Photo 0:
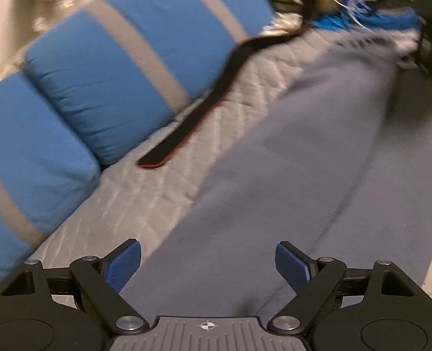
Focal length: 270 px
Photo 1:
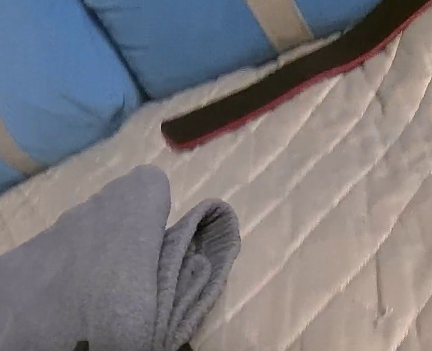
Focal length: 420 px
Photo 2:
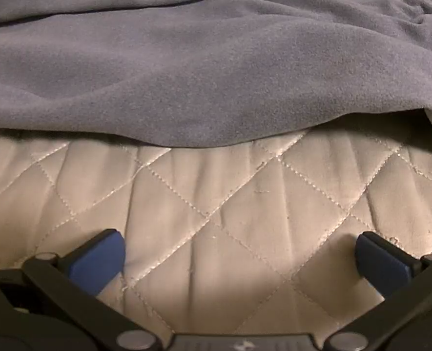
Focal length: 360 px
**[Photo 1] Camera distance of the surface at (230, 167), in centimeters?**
Approximately 34.8 cm

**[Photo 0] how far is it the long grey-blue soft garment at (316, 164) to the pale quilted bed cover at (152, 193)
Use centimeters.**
Approximately 24.0 cm

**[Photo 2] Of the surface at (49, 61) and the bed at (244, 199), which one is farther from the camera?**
The surface at (49, 61)

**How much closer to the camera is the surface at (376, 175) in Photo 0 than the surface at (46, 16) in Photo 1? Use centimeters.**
24.4 cm

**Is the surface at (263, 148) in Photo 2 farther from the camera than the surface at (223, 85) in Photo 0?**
No

